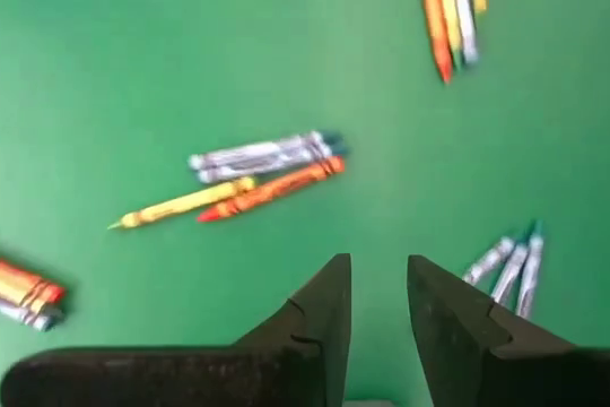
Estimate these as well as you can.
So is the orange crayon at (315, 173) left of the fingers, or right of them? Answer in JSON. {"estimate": "left"}
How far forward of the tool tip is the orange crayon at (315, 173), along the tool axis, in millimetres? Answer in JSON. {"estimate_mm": 113}
